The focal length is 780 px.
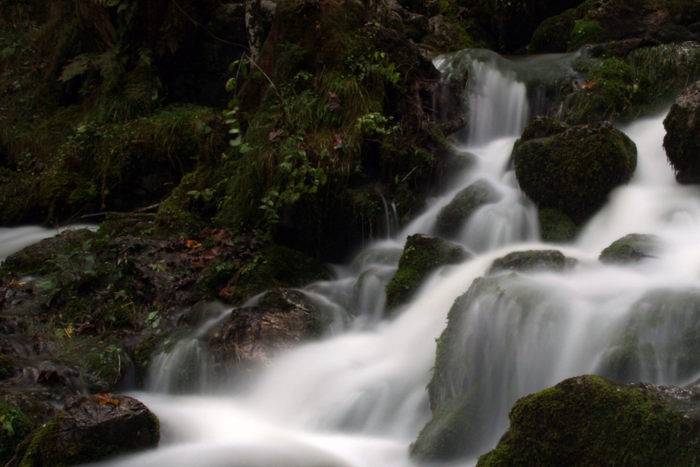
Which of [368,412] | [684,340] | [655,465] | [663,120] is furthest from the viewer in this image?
[663,120]

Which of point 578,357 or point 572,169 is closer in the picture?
point 578,357

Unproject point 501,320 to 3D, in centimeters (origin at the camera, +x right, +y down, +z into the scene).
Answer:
(99, 57, 504)

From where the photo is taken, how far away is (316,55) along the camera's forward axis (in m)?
8.44

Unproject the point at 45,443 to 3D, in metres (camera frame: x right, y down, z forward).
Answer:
(-1.70, 1.19, 4.60)

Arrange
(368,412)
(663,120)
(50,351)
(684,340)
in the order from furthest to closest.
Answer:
(663,120) > (50,351) > (368,412) > (684,340)

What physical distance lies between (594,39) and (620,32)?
33cm

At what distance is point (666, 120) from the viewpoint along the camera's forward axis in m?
7.13

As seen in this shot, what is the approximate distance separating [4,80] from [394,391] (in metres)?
9.69

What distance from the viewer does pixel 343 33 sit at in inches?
332

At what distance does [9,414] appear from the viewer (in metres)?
5.13

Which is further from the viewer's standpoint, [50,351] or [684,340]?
[50,351]

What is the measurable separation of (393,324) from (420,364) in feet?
2.59

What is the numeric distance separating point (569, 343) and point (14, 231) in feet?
23.0

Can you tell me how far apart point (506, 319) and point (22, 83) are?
988 centimetres

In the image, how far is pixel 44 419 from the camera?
5.38m

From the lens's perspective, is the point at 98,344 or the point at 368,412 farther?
the point at 98,344

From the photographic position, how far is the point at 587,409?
12.5ft

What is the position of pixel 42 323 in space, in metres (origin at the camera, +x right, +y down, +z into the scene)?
(-2.57, 0.77, 6.95)

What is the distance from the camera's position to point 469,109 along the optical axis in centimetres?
886

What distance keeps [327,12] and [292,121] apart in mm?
1458

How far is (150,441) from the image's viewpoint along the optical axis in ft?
16.1

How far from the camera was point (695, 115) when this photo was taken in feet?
22.4
